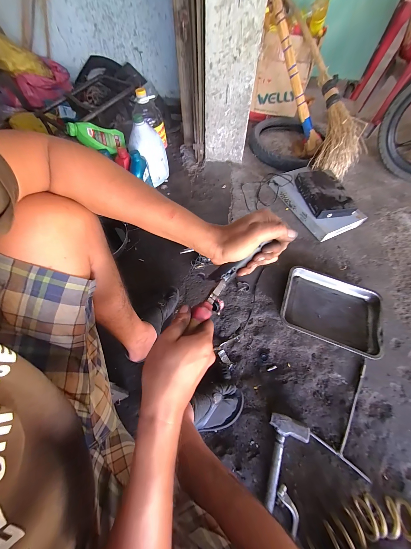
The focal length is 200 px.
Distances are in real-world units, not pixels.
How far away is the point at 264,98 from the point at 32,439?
1.796 metres

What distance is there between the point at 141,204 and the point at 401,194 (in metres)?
1.459

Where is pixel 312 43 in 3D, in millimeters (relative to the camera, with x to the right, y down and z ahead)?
(572, -1237, 1088)

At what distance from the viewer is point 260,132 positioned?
1.323 meters

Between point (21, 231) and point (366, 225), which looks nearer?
point (21, 231)

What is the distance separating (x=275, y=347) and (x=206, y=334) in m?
0.542

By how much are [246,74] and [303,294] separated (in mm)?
949

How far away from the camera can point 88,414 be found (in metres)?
0.338

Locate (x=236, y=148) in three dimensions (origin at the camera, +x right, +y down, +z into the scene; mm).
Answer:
(171, -695, 1115)

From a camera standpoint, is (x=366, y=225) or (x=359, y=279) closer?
(x=359, y=279)

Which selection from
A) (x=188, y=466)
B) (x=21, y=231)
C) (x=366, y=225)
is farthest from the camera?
(x=366, y=225)

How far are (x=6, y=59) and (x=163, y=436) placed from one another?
193.6 cm

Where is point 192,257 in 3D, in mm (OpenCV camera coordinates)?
(-56, -73, 865)

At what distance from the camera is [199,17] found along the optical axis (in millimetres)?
769

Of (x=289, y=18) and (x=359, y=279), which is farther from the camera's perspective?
(x=289, y=18)

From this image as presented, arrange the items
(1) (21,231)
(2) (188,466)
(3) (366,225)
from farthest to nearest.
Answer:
(3) (366,225)
(2) (188,466)
(1) (21,231)

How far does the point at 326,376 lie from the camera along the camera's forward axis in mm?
679

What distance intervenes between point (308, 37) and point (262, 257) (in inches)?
60.73

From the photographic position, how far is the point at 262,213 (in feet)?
0.943

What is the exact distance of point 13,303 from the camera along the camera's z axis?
0.271 m

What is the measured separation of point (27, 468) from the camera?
0.654 feet

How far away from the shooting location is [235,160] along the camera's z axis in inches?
46.29

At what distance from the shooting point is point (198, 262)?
827mm
